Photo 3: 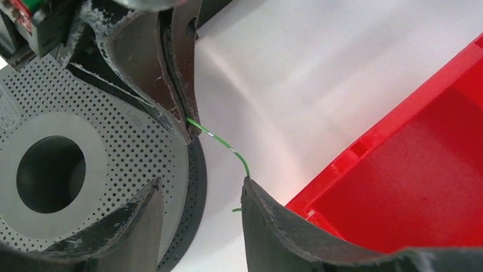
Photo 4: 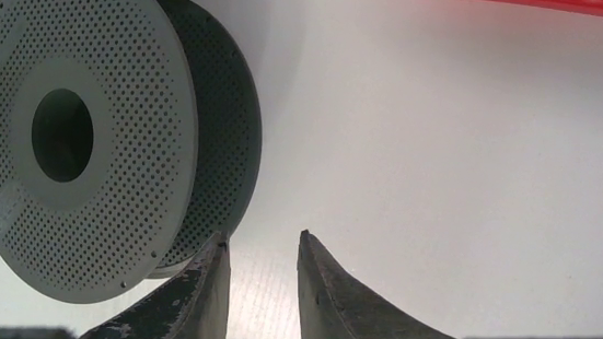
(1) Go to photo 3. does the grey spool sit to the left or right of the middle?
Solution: left
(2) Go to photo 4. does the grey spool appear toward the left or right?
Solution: left
